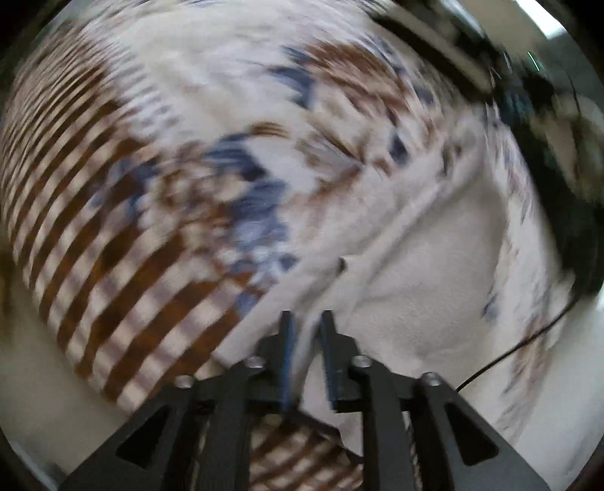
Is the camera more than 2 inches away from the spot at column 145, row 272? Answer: yes
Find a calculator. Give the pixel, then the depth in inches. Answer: no calculator in this image
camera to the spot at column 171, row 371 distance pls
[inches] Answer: 4.8
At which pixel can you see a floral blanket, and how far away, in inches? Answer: column 234, row 159, 5.9 inches
